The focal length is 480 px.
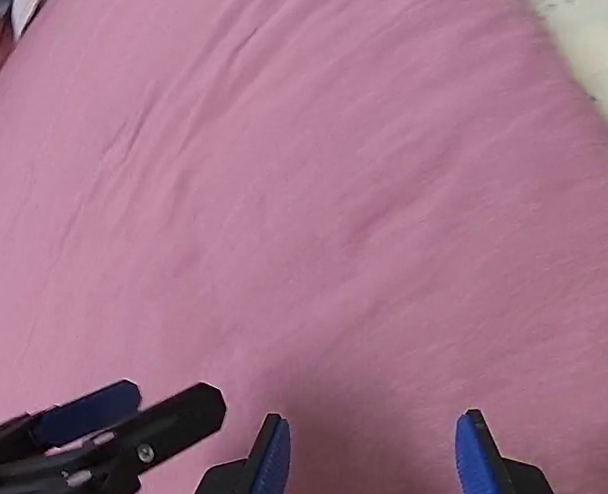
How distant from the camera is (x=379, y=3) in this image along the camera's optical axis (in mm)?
373

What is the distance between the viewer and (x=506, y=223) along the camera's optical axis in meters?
0.26

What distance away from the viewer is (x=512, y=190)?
0.26 m

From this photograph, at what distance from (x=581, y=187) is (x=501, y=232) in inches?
2.25

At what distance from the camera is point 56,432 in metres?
0.21

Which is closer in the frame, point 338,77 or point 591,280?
point 591,280

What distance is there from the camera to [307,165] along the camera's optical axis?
1.164 ft

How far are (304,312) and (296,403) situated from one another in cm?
6.0

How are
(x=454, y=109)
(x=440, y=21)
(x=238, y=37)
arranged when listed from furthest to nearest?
(x=238, y=37), (x=440, y=21), (x=454, y=109)

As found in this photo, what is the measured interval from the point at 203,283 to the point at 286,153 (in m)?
0.12

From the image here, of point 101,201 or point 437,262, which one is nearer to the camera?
point 437,262

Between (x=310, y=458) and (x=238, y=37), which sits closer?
(x=310, y=458)

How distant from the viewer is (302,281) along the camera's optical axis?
1.070 ft

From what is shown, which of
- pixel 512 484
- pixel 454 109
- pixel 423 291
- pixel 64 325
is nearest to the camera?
pixel 512 484

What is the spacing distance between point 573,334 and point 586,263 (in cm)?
4.0

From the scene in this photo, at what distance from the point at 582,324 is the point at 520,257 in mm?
52

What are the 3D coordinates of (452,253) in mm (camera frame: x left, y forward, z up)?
(-86, 272, -3)

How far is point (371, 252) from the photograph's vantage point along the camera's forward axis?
30.3 centimetres

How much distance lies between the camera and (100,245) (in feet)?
1.64

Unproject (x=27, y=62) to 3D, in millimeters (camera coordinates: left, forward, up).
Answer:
(731, 1048, 496)

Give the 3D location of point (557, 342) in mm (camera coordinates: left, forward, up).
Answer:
(-131, 223, -48)

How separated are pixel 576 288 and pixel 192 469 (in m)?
0.30

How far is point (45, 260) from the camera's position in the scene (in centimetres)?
58.7
